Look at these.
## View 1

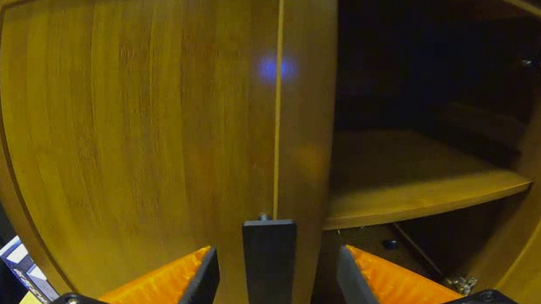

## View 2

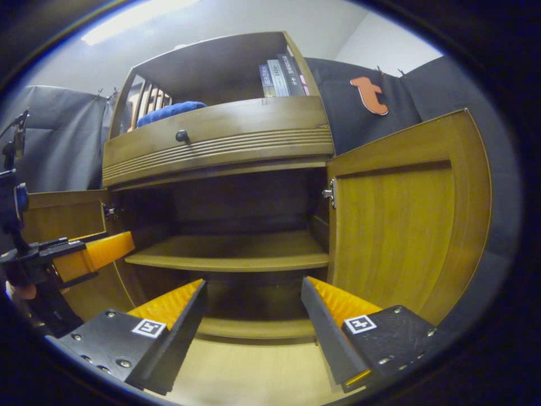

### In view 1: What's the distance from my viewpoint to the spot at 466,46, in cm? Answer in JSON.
{"estimate_cm": 29.7}

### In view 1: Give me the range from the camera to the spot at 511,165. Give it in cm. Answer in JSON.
{"estimate_cm": 23.7}

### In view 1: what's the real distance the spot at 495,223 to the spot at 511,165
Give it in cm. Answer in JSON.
{"estimate_cm": 9.4}

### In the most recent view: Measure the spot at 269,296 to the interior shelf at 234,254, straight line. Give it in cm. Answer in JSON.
{"estimate_cm": 32.7}

